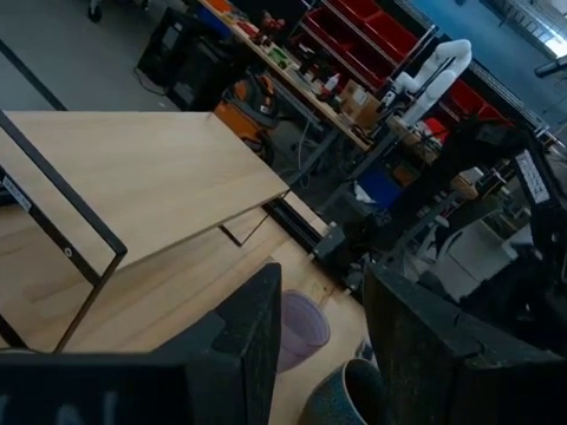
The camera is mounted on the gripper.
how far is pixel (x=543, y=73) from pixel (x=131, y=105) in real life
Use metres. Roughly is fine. Best guess: 4.34m.
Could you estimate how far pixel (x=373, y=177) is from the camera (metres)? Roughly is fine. The camera is 2.98m from pixel (x=373, y=177).
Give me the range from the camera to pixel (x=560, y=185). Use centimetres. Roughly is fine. I'd estimate 53cm.
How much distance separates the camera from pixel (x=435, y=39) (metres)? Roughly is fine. Approximately 4.10m.
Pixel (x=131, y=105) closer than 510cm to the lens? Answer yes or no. Yes
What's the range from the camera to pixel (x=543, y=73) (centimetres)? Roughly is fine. 420cm, roughly.
